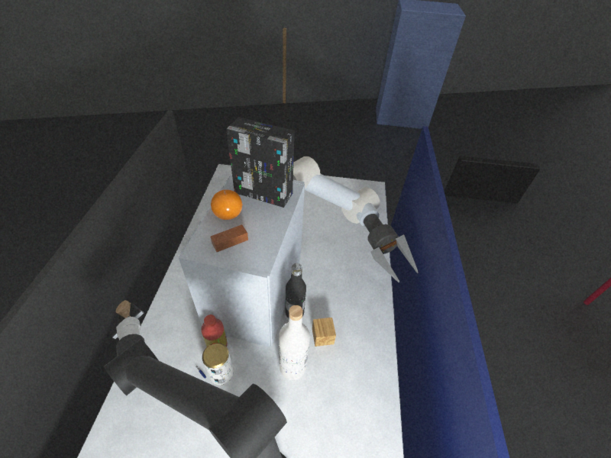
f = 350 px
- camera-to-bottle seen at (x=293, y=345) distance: 0.822 m
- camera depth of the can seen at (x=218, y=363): 0.861 m
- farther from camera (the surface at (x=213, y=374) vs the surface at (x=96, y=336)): the surface at (x=96, y=336)
